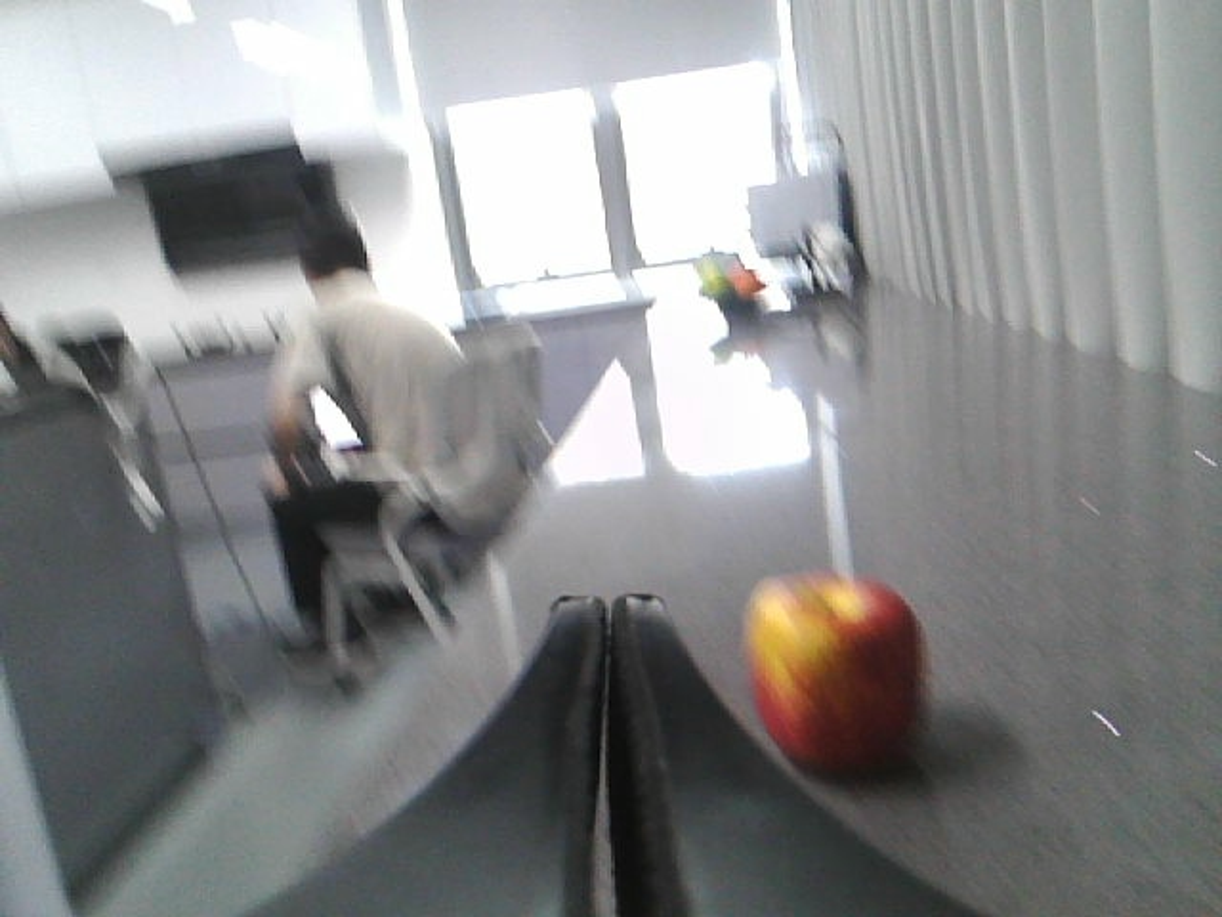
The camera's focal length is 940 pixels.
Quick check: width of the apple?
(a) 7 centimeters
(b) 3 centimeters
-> a
